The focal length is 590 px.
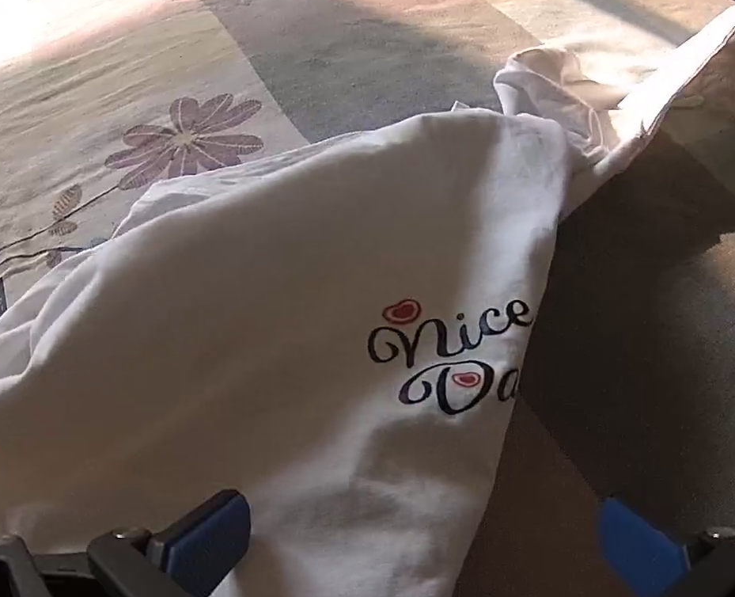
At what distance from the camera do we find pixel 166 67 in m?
0.44

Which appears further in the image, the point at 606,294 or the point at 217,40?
the point at 217,40

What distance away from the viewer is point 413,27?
0.47 metres

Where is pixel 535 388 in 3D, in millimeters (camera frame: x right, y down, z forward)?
(78, 42, 267)

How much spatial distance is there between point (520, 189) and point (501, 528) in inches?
5.74

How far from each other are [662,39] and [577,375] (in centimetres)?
43.5

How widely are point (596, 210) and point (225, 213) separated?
241mm

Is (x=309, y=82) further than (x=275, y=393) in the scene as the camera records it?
Yes

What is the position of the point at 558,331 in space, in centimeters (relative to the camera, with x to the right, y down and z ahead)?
(9.6, 1.6, 28.6)

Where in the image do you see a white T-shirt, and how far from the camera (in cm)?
[243,332], 18.4 cm

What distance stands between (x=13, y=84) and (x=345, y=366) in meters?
0.46

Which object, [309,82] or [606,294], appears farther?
[309,82]

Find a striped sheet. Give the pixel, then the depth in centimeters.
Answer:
[290, 8], 49.4 centimeters

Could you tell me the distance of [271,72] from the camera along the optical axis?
0.43 m

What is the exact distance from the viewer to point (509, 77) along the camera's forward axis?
0.36m

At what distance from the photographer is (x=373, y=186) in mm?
228

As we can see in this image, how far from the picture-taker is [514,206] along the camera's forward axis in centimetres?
24.5

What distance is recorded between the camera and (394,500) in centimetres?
16.3

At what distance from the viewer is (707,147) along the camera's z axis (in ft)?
1.29
